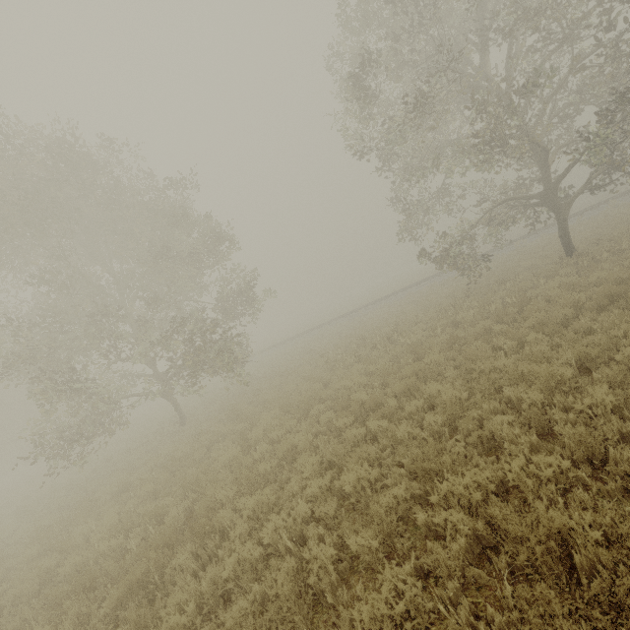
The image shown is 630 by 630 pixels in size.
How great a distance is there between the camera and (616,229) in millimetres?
15414

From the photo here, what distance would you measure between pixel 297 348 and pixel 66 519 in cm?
1879

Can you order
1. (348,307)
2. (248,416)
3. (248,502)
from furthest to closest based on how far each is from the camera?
(348,307), (248,416), (248,502)

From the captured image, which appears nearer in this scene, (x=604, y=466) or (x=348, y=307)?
(x=604, y=466)

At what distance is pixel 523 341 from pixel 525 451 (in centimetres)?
497

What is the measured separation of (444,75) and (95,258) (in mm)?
19054

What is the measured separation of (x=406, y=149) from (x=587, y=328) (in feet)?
39.2

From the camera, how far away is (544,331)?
860 cm

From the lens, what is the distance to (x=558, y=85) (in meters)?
13.2

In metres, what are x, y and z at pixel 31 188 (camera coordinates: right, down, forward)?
(-12.99, -5.81, 14.46)

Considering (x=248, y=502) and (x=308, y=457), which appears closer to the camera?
(x=248, y=502)

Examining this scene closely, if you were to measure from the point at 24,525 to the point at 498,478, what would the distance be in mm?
17330

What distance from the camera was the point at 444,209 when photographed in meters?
17.7

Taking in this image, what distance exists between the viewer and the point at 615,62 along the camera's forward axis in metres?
11.4

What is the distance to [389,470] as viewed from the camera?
6.47m

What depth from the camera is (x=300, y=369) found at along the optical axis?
58.2 ft

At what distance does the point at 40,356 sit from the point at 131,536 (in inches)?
344

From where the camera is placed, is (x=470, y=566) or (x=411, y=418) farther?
(x=411, y=418)

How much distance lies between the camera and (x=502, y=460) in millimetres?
4961

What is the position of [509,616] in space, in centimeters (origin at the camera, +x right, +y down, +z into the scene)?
(202, 313, 327)

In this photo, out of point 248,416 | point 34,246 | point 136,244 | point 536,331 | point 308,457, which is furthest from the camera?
point 136,244

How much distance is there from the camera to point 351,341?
1916 centimetres
